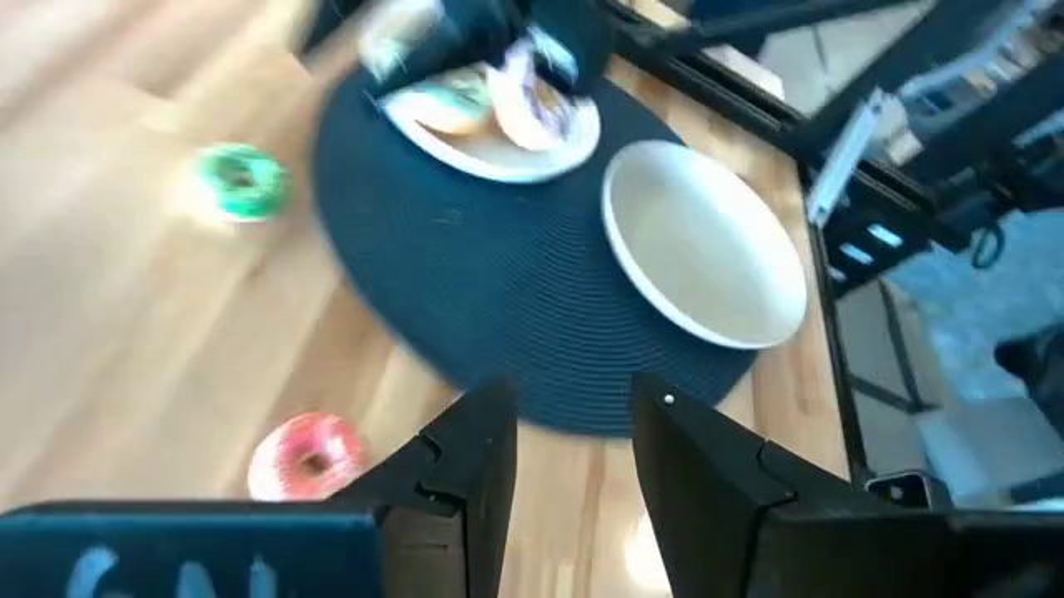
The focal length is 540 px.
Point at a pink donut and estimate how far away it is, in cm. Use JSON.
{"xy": [306, 457], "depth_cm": 24.8}
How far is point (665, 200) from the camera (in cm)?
48.1
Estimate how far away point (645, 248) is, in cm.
43.9
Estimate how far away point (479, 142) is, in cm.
40.3
